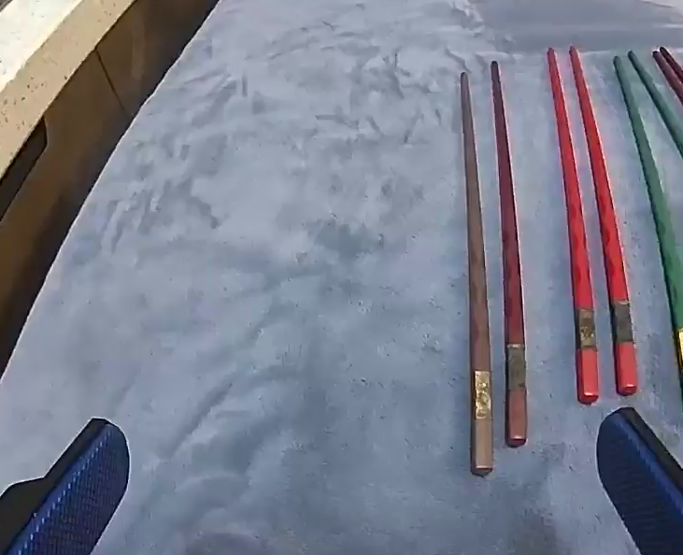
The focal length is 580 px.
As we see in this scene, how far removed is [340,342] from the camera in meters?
0.237

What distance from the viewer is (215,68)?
391 millimetres

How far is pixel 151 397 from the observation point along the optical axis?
23.6 cm

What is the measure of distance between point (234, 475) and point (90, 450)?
0.116 metres

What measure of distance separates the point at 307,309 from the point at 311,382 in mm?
35

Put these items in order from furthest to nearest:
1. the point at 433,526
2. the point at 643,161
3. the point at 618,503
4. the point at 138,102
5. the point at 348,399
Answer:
the point at 138,102, the point at 643,161, the point at 348,399, the point at 433,526, the point at 618,503

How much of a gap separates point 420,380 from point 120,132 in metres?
0.375

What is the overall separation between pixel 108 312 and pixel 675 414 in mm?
256

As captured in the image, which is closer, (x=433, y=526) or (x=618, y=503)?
(x=618, y=503)

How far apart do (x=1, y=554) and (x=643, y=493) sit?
10.9 centimetres

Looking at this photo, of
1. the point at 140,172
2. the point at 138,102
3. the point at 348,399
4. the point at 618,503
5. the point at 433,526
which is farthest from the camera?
the point at 138,102

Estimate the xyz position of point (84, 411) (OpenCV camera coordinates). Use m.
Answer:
(-0.116, 0.061, 0.237)

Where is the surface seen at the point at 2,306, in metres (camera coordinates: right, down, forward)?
(-0.220, 0.021, 0.327)

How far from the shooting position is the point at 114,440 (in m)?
0.111

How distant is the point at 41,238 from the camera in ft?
1.209

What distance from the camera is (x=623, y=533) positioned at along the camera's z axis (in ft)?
0.547

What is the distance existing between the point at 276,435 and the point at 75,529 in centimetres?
13.0

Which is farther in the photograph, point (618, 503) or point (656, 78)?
point (656, 78)

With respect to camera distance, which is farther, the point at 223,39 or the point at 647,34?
the point at 223,39

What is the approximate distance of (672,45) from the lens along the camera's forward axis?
0.321 metres

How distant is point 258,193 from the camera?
0.299 metres

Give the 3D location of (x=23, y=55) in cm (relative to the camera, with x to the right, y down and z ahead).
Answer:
(-21.6, -14.6, 32.4)

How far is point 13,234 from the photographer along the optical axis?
1.110 feet
